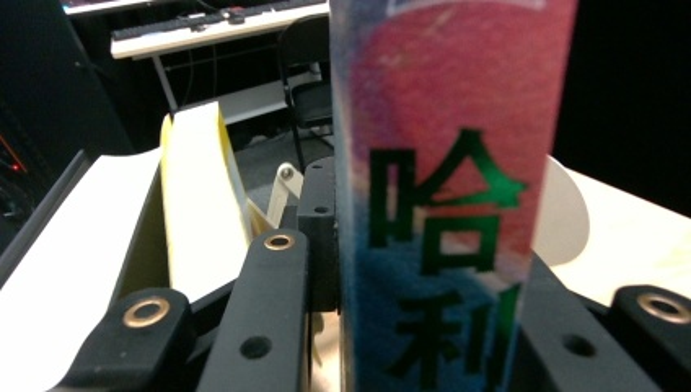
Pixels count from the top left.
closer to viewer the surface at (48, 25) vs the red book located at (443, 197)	red book located at (443, 197)
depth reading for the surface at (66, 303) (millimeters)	100
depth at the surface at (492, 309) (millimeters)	51
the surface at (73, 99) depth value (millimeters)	1310
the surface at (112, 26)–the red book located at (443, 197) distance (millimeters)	1765
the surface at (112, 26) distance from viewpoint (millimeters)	1389
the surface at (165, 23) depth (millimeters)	1394
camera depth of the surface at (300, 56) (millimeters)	1235
